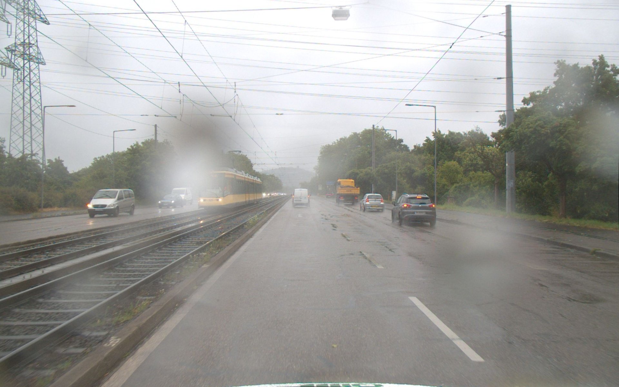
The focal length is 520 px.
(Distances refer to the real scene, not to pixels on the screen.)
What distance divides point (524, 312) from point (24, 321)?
6574 mm

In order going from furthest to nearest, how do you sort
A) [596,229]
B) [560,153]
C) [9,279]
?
[560,153], [596,229], [9,279]

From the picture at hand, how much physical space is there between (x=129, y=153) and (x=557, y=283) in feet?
235

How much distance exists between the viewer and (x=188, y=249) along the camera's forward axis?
15650 millimetres

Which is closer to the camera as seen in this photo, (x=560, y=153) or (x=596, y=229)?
(x=596, y=229)

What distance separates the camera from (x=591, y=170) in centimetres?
2148

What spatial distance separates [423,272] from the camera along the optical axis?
9.84 metres

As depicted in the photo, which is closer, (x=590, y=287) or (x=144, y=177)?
(x=590, y=287)

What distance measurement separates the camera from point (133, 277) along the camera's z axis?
1037 centimetres

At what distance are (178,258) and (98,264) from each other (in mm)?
1862

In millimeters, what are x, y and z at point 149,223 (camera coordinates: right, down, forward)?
(-8563, 1625, 26980)

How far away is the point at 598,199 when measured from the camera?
28.2 meters

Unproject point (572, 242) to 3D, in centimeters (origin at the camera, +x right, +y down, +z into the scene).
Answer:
(742, 142, 1500)

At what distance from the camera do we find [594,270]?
1026cm

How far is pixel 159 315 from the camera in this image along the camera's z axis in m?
6.06

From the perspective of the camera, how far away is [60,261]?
12.2 metres

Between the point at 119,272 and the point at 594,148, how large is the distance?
19337 millimetres

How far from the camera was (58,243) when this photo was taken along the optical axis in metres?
16.7

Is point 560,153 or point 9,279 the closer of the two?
point 9,279

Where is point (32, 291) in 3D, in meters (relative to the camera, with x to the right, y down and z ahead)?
(-4.88, 1.67, 8.99)

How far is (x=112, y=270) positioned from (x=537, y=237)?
1339 cm

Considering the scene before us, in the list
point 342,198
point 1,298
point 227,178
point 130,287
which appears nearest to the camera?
point 1,298

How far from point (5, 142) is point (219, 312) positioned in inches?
1967
